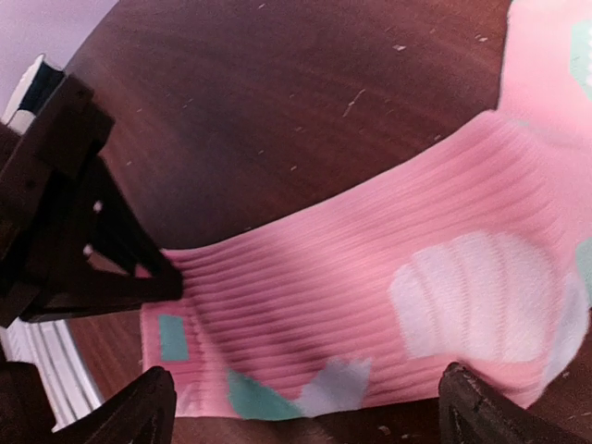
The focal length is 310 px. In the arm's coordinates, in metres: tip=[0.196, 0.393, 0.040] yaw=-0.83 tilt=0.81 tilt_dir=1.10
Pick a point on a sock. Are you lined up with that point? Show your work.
Sock: at (338, 307)
Spot straight below the gripper: (326, 376)
Error right in the image: about 0.006 m
Error up in the image: about 0.027 m
Image right, in the arm's axes = (cos(yaw), sin(yaw)) = (cos(-0.83), sin(-0.83)) = (0.675, -0.738)
Image up, in the arm's axes = (-sin(yaw), cos(yaw)) = (0.738, 0.675)
Move = error right * image right + error up * image up = 0.006 * (0.675, -0.738) + 0.027 * (0.738, 0.675) = (0.024, 0.014) m
Target = tip + move = (0.196, 0.393) + (0.024, 0.014) = (0.220, 0.407) m
Distance to move = sqrt(0.024^2 + 0.014^2) = 0.028 m
Lined up (within 0.02 m)? 0.028 >= 0.02, so no
